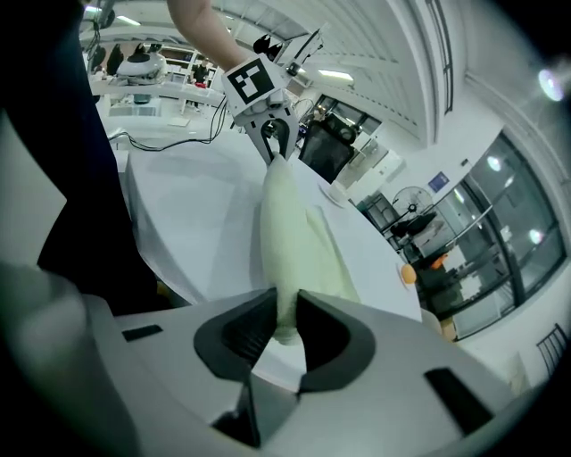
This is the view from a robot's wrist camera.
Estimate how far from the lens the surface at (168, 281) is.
The surface at (168, 281) sits about 12.2 cm away.
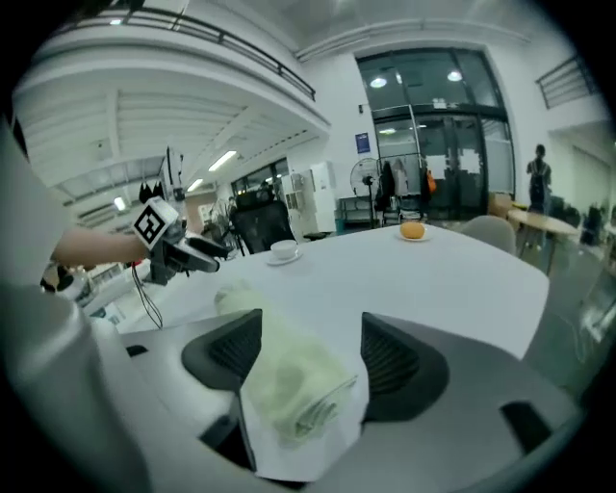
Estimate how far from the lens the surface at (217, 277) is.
The surface at (217, 277) sits about 49.8 cm away.
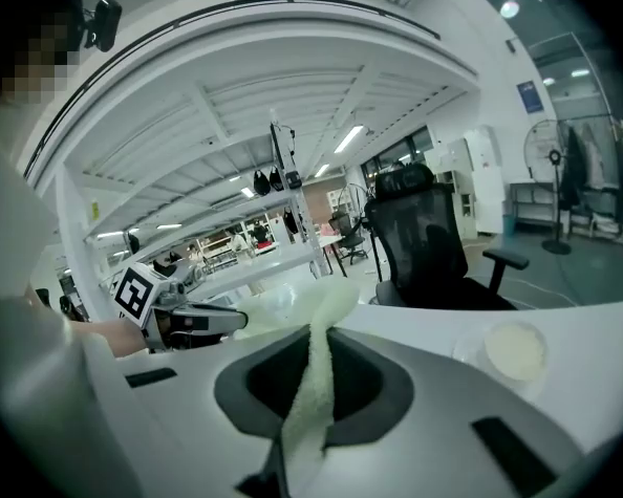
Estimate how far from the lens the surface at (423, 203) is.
The surface at (423, 203) sits about 72.8 cm away.
